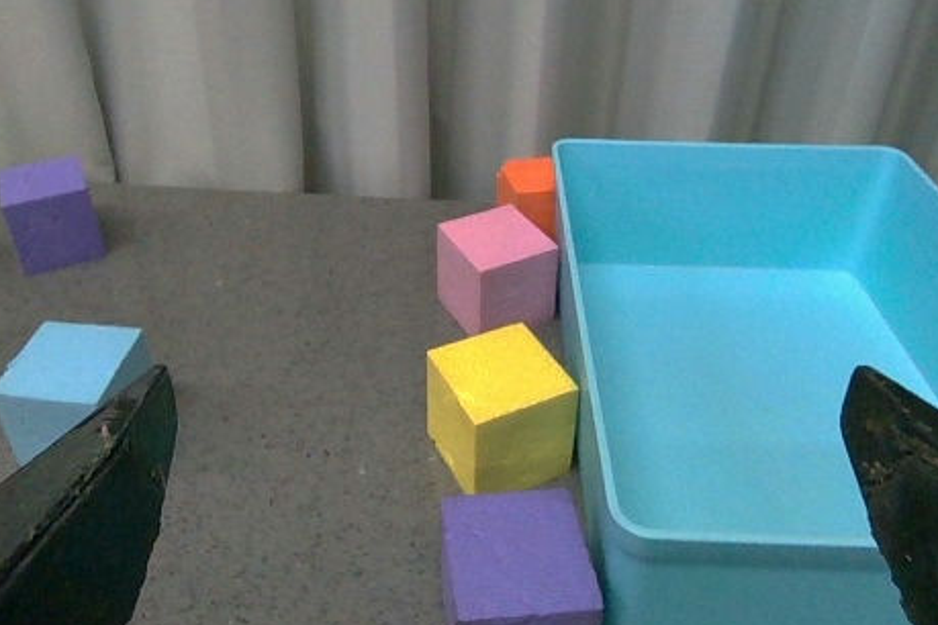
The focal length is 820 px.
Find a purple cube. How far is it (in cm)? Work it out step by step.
Pixel: (522, 599)
Endpoints: (444, 591), (597, 586)
Apparent size = √((597 - 444)² + (591 - 586)²) = 153 px
Physical size ≈ 6.0 cm
Distance from the camera = focal length × physical size / apparent size = 820 × 6.0 / 153 = 32.2 cm
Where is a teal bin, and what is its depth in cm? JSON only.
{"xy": [736, 276], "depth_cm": 60.3}
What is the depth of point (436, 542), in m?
0.403
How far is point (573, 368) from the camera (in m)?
0.440
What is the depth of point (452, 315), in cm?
55.9
